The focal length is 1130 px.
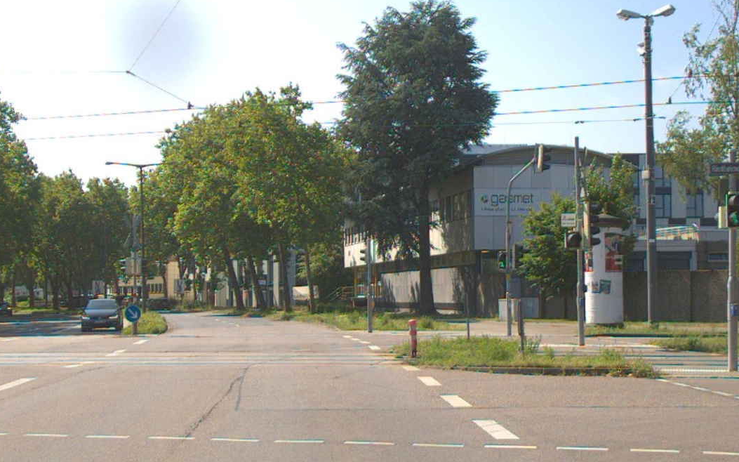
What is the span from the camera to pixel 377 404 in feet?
48.9

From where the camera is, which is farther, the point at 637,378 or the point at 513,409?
the point at 637,378

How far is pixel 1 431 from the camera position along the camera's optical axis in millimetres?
12262

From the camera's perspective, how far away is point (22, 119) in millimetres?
63377

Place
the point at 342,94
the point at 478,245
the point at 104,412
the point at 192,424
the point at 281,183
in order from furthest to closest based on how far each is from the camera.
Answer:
the point at 342,94 > the point at 478,245 > the point at 281,183 > the point at 104,412 > the point at 192,424

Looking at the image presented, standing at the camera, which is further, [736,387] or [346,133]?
[346,133]

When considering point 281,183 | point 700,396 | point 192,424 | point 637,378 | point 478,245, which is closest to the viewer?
point 192,424

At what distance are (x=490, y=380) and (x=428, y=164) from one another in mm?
46875

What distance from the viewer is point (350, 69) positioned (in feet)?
229

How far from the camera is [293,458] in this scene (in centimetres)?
1003

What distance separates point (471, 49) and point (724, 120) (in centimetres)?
2124

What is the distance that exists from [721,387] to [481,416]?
4997mm

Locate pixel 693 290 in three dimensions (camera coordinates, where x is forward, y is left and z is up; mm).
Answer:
(53099, -15198, -2661)

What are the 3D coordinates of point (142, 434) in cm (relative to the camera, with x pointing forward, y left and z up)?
(1197, 242, -206)

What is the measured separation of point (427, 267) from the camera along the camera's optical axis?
68893 mm

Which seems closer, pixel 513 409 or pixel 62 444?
pixel 62 444

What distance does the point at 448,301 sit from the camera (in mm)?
73891

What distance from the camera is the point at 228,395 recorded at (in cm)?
1642

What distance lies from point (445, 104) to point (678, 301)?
726 inches

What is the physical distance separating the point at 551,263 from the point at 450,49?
15.8 metres

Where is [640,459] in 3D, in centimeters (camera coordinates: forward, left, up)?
(1020, -245, -197)

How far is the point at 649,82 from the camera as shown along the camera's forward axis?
3976 centimetres

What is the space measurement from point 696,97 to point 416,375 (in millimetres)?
31871
